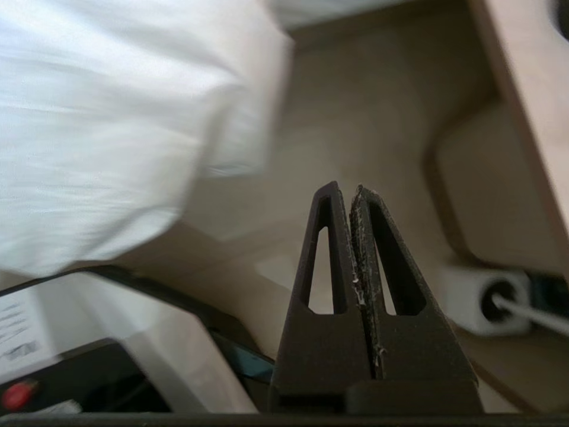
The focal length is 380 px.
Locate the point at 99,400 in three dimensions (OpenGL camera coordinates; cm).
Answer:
(-23.0, -23.4, -49.9)

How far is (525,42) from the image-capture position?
273mm

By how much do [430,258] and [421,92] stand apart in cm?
33.9

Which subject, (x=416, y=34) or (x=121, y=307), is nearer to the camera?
(x=121, y=307)

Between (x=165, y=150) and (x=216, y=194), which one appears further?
(x=216, y=194)

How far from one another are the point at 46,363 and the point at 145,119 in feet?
1.26

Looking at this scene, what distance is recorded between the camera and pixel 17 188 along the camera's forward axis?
25.5 centimetres

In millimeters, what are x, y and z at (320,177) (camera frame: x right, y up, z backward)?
(73, 70, -746)

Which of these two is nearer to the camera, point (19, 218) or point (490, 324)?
point (19, 218)

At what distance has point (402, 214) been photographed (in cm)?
76.0

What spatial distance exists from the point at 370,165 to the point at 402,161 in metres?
0.07

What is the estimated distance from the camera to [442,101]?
75.3 cm

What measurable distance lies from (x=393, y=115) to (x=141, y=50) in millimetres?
603

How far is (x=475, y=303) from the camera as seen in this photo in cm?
65.1

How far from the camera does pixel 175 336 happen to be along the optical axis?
0.50 meters

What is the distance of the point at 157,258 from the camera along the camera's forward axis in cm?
74.2

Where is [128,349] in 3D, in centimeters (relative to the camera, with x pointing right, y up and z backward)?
(-19.3, -16.9, -49.4)

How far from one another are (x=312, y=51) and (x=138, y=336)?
0.57 m

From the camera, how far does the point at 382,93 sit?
745mm

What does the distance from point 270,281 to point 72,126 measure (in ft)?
1.79

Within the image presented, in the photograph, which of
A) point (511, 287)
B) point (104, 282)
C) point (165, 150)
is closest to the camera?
point (165, 150)

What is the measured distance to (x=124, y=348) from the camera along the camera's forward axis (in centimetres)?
49.4

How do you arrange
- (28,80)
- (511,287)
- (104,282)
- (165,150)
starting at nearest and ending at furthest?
(28,80) → (165,150) → (104,282) → (511,287)
